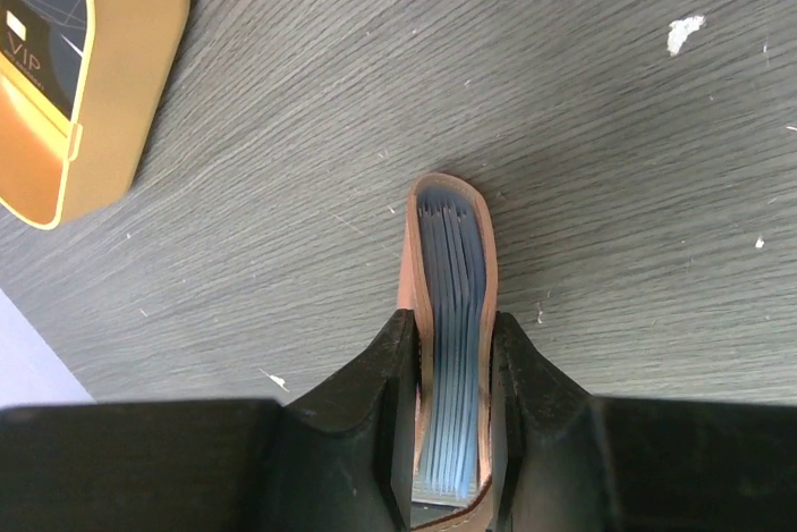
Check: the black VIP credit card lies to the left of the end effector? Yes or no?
yes
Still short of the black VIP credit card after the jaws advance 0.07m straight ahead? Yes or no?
yes
